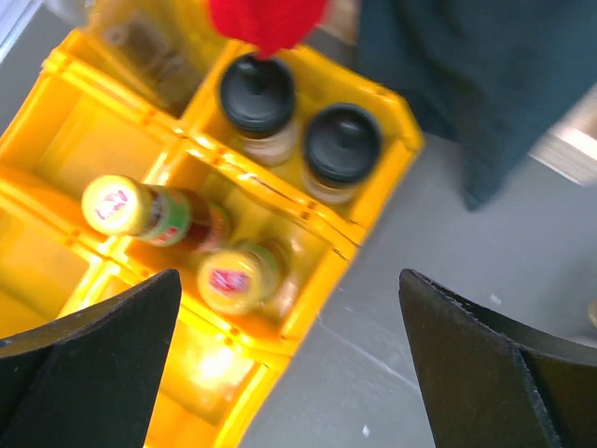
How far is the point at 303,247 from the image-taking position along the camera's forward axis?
1.231ft

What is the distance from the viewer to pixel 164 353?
13.2 centimetres

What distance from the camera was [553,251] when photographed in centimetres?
37.1

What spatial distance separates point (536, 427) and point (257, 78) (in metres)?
0.25

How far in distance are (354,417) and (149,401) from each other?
30.1 centimetres

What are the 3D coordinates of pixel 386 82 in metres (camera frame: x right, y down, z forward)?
(0.081, -0.133, 0.335)

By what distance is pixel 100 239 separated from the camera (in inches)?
12.17

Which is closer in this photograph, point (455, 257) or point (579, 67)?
point (579, 67)

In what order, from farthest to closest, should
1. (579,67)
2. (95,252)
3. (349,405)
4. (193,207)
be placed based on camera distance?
(349,405) > (95,252) > (193,207) > (579,67)

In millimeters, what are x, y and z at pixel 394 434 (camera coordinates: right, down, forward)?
(96, 208, 364)

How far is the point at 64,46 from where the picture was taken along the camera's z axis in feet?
1.16

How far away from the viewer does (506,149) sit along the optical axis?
23.8cm

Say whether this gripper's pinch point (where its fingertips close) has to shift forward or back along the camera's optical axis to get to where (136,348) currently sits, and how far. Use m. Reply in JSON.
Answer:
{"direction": "back", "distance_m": 0.039}

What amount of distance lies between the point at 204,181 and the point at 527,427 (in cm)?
35.1

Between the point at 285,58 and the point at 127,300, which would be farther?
the point at 285,58

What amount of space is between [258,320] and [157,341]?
228mm

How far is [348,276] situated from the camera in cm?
37.6

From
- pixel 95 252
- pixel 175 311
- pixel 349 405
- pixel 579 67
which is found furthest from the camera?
pixel 349 405

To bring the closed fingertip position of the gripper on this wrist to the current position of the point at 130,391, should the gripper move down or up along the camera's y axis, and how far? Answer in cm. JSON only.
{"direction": "down", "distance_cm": 2.8}

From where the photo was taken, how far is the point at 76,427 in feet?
0.27

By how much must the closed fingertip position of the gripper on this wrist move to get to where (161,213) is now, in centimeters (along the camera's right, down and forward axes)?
(-7.8, -2.8, 7.0)

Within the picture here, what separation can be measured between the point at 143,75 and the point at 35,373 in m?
0.32

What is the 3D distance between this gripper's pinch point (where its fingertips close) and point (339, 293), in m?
0.23

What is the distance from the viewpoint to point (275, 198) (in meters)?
0.30

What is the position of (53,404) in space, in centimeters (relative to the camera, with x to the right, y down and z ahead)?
(-5.0, 3.6, 7.4)

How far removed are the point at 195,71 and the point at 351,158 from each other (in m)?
0.21

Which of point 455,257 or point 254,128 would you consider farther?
point 455,257
